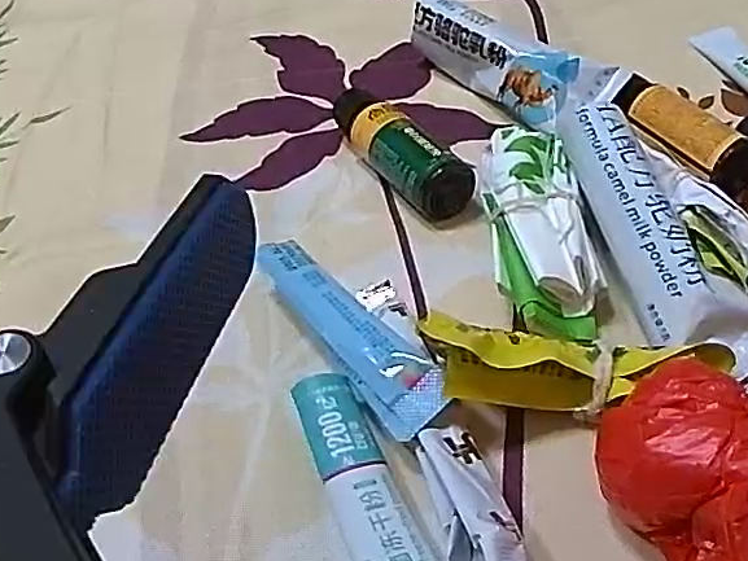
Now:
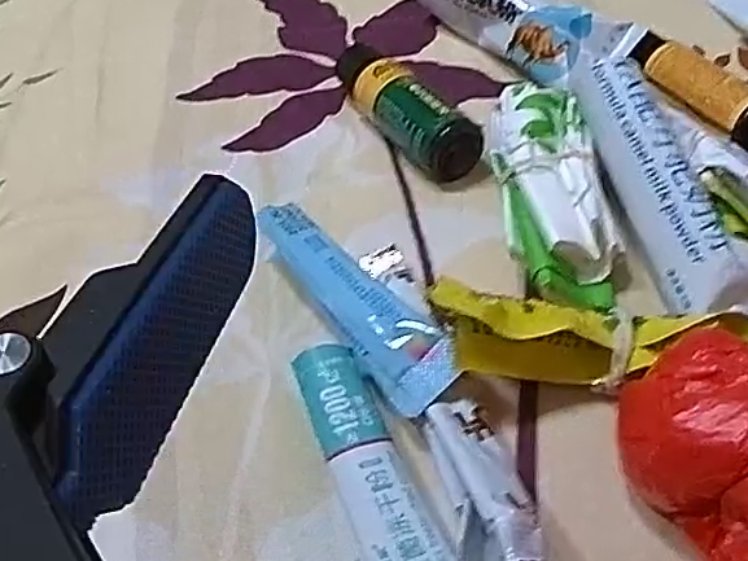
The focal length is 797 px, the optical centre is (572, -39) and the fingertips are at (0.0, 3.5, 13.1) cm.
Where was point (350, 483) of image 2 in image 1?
[345, 503]
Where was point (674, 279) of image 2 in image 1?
[654, 312]
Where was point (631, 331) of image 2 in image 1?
[612, 361]
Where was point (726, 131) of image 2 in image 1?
[706, 171]
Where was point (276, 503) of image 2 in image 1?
[275, 521]
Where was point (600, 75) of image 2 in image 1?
[585, 119]
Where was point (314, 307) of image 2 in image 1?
[312, 339]
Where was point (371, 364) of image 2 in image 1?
[365, 392]
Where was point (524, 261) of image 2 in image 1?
[511, 295]
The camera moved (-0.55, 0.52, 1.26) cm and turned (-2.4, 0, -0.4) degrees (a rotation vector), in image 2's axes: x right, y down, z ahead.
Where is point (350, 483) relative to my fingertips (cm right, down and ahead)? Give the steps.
Same point in image 1: (345, 503)
Lens distortion: too large to triangulate
Depth ≈ 15.5 cm
Right of the camera ≈ -5.3 cm
Down from the camera ≈ 12.5 cm
From the fingertips = (right, down, depth) - fingertips = (-5.3, 12.5, 15.5) - (0.0, 3.5, 13.1) = (-5.3, 9.0, 2.4) cm
Between the fingers? no
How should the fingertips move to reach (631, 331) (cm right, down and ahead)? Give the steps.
Same point in image 1: (612, 361)
Lens distortion: too large to triangulate
Depth ≈ 19.5 cm
Right of the camera ≈ 1.6 cm
Down from the camera ≈ 9.8 cm
From the fingertips = (right, down, depth) - fingertips = (1.6, 9.8, 19.5) - (0.0, 3.5, 13.1) = (1.6, 6.3, 6.4) cm
Between the fingers? no
